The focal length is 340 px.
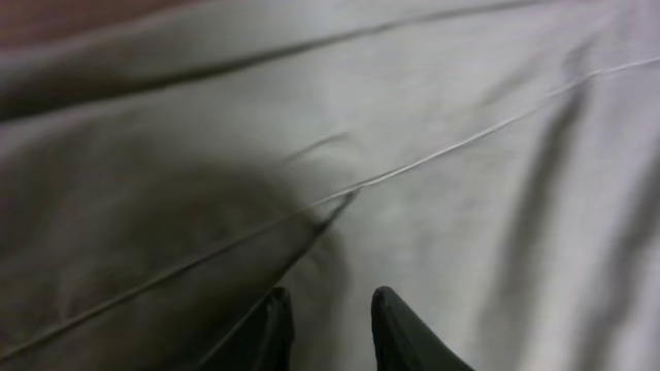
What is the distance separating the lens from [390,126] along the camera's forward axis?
0.150m

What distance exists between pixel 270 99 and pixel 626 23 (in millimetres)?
223

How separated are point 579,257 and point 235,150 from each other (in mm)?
168

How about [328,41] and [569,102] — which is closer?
[328,41]

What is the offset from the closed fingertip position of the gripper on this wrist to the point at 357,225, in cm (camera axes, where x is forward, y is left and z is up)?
(3.4, -1.1, 1.9)

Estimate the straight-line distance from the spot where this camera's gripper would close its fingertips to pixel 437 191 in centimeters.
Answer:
7.8

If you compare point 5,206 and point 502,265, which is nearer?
point 5,206

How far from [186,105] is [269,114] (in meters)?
0.031

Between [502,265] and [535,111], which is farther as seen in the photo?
[535,111]

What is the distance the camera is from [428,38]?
16.4 cm

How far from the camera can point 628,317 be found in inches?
6.40

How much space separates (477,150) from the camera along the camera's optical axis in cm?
15.9

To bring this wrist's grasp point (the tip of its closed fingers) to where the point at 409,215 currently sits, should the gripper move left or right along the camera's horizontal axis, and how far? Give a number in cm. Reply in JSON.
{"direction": "right", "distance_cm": 3.3}

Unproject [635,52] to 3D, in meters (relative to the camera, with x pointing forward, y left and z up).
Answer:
(0.198, -0.181, 0.080)

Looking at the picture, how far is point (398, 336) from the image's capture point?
68 mm

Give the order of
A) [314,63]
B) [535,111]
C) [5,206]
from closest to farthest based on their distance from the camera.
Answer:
[5,206]
[314,63]
[535,111]

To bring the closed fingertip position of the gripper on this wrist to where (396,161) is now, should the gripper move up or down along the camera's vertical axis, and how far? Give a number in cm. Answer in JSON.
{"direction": "up", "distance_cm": 4.5}

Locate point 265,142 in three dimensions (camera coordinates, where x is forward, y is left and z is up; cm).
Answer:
(12.8, 2.6, 1.7)

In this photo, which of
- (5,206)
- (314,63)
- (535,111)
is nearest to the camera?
(5,206)

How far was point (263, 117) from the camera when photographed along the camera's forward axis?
0.130 meters

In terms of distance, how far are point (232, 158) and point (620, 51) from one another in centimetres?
23.0

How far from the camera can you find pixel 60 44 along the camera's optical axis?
0.391ft

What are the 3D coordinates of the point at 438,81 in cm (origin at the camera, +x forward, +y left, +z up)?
(16.1, -5.1, 5.0)

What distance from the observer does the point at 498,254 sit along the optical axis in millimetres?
151

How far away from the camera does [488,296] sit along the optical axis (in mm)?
146

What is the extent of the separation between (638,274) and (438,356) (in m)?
0.177

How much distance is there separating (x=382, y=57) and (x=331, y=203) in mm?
76
